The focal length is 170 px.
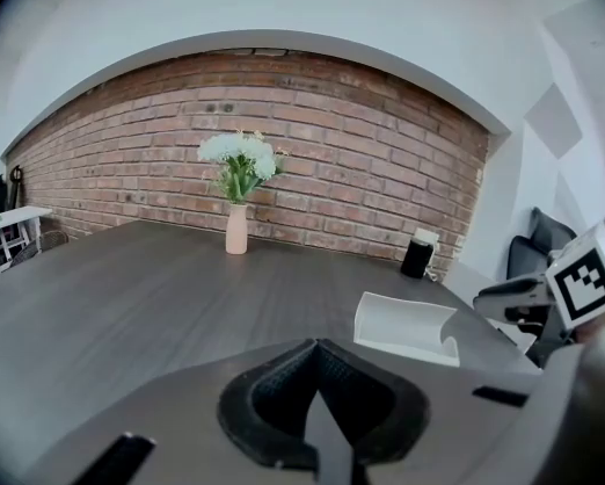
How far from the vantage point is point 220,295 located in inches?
10.98

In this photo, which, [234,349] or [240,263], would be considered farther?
[240,263]

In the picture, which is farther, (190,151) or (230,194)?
(190,151)

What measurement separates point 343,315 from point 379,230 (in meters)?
0.430

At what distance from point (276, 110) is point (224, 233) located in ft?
1.507

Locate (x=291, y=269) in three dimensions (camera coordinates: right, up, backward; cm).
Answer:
(-2.7, -6.7, -42.5)

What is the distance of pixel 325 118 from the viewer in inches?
20.37

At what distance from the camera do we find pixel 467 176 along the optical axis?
54.1 centimetres

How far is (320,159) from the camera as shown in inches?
21.84

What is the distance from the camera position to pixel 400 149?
0.534 meters

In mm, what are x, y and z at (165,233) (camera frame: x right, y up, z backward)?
(-451, 32, -501)

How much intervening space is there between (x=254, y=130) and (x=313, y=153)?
0.707ft

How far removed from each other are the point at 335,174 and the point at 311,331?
1.634 ft

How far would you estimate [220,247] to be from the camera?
1.574 feet

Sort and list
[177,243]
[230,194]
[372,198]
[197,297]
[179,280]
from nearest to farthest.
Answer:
1. [197,297]
2. [179,280]
3. [230,194]
4. [177,243]
5. [372,198]

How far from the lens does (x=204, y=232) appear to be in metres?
0.586

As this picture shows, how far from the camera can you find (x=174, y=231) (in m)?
0.537

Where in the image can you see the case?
(405,327)
